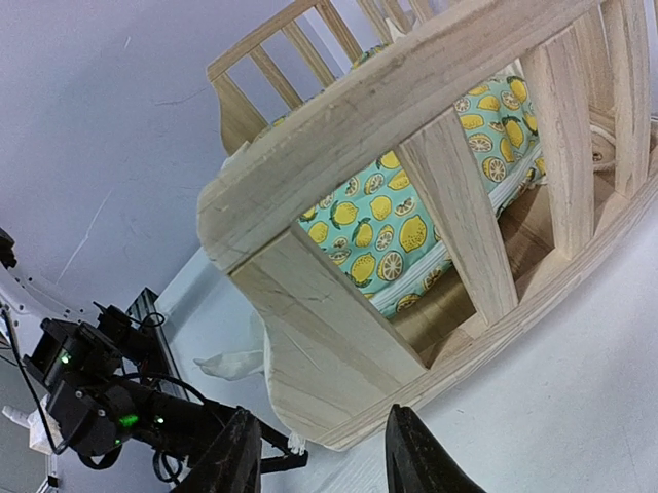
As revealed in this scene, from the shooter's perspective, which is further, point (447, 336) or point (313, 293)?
point (447, 336)

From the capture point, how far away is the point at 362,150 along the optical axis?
109 millimetres

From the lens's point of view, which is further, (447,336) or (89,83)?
(89,83)

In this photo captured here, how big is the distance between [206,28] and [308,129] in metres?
0.763

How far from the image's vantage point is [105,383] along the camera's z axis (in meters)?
0.240

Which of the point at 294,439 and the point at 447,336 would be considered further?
the point at 294,439

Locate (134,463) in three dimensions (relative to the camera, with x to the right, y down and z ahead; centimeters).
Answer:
(-31.8, 36.7, 46.3)

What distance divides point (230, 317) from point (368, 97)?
52.8cm

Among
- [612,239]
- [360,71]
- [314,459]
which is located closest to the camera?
[360,71]

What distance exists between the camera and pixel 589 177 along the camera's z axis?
0.152 meters

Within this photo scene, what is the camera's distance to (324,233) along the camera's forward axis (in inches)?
12.18

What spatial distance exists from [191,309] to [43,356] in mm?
412

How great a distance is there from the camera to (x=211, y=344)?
1.832ft

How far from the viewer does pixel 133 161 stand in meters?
0.674

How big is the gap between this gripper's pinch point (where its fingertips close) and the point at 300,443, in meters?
0.223

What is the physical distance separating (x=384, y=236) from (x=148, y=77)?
66.1 cm

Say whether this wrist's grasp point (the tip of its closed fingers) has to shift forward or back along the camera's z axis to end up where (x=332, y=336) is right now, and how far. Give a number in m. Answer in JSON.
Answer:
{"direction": "forward", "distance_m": 0.064}

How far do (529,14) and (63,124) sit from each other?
0.782 meters

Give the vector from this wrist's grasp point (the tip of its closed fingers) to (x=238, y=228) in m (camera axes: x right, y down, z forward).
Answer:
(-0.028, -0.057, 0.018)

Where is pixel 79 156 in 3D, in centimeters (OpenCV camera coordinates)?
(-50.5, -19.0, 60.2)

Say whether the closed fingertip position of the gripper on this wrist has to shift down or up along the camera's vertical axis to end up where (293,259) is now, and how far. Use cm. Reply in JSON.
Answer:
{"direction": "up", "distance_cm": 4.7}

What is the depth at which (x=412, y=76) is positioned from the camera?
3.86 inches

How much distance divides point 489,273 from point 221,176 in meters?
0.137

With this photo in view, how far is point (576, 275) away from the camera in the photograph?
0.207 m

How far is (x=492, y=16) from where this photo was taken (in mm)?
91

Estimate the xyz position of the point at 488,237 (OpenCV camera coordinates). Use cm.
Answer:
(7.8, -0.5, 15.2)

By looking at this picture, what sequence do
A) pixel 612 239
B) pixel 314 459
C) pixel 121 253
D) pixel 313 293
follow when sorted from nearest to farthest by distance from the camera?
pixel 313 293, pixel 612 239, pixel 314 459, pixel 121 253
